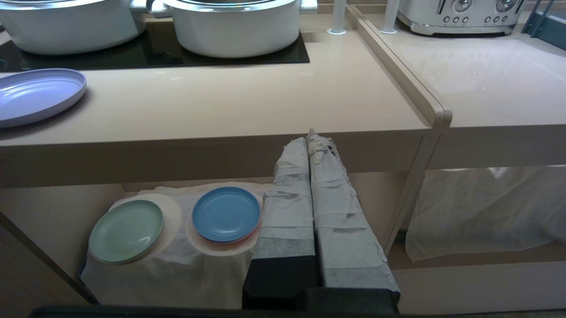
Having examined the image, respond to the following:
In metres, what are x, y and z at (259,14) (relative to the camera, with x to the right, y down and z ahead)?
(-0.051, -0.302, 0.585)

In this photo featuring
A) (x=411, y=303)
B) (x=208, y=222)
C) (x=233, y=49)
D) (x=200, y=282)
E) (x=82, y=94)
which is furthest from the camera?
(x=411, y=303)

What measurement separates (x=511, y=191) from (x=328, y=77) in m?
0.57

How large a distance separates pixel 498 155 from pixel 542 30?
509 millimetres

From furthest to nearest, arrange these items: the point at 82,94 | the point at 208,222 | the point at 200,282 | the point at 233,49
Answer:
the point at 208,222 → the point at 200,282 → the point at 233,49 → the point at 82,94

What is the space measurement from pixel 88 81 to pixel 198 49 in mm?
235

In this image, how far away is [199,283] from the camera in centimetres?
73.1

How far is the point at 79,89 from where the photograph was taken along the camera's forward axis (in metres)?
0.50

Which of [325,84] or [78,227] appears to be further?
[78,227]

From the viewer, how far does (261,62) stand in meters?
0.64

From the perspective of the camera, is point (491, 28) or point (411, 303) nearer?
point (491, 28)

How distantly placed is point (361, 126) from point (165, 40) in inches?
23.17

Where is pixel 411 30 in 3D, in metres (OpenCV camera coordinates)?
(0.363, -0.377, 0.812)

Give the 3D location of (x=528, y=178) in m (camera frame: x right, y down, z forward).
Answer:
(0.605, 0.042, 0.700)

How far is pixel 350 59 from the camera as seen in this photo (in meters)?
0.65

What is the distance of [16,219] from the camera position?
22.71 inches

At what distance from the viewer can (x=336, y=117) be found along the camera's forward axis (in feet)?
1.54

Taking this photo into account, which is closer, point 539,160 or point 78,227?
point 539,160

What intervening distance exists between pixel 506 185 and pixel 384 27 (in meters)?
0.53

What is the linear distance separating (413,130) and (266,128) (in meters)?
0.23

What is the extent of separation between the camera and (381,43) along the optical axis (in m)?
0.66

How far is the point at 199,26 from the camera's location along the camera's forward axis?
0.60 m

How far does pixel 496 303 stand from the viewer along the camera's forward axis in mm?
958
